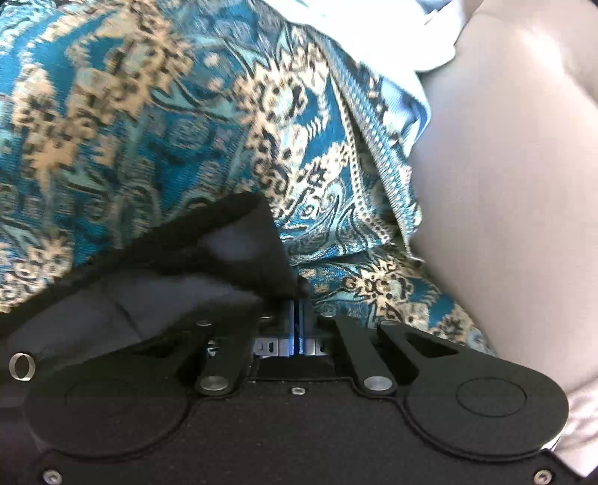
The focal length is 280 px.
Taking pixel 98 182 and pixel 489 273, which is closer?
pixel 98 182

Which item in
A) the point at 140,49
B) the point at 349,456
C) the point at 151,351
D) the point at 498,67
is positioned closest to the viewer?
the point at 349,456

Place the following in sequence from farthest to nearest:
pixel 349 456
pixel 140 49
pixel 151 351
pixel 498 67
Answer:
pixel 498 67
pixel 140 49
pixel 151 351
pixel 349 456

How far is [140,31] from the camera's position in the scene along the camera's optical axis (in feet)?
0.336

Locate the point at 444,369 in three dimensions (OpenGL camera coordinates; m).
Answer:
(0.039, -0.036, -0.060)

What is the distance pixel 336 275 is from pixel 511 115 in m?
0.197

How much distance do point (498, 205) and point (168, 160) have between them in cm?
23.6

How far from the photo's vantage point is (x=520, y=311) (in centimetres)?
17.1

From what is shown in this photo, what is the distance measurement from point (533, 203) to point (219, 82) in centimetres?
23.7

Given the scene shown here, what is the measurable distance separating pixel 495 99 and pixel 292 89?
0.173 m

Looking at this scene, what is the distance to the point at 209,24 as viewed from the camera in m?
0.123

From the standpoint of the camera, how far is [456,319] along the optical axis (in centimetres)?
19.0

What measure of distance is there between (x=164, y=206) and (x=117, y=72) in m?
0.079

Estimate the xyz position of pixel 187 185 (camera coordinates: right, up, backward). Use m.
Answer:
(-0.058, 0.026, -0.138)

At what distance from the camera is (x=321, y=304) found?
6.34 inches

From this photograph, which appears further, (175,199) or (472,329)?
(472,329)

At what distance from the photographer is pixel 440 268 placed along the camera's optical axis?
0.223m

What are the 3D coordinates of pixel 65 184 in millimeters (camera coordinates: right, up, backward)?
(-116, 25, -102)

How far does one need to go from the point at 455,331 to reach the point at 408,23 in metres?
0.268

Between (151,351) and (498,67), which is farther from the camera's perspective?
(498,67)

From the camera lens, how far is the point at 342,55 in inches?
6.67

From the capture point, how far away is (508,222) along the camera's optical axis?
17.7 centimetres

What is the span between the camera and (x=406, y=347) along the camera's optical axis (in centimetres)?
7.5
